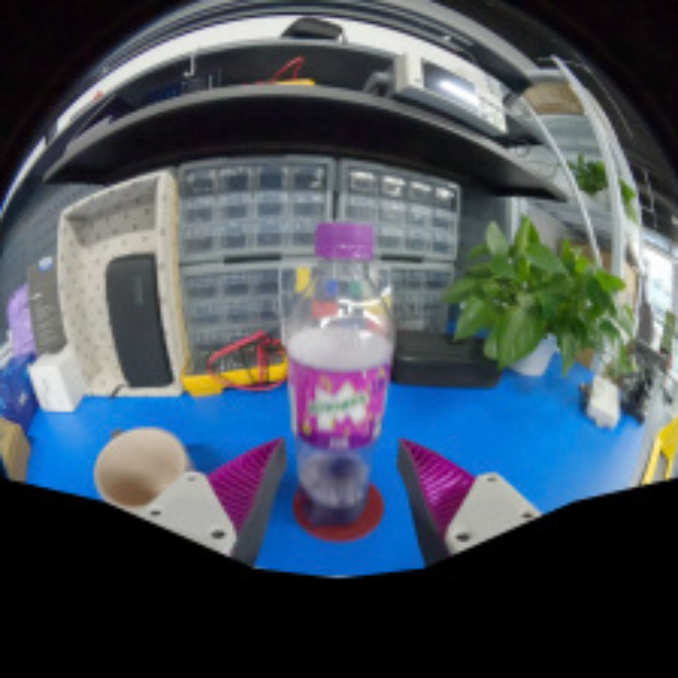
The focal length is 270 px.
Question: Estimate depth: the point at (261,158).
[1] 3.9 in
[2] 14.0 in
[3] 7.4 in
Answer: 2

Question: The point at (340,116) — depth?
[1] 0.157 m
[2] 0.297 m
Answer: 2

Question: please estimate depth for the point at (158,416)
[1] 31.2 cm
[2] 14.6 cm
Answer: 1

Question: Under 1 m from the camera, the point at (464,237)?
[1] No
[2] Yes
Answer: 2

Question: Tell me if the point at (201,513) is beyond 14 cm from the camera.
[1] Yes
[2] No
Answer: 2

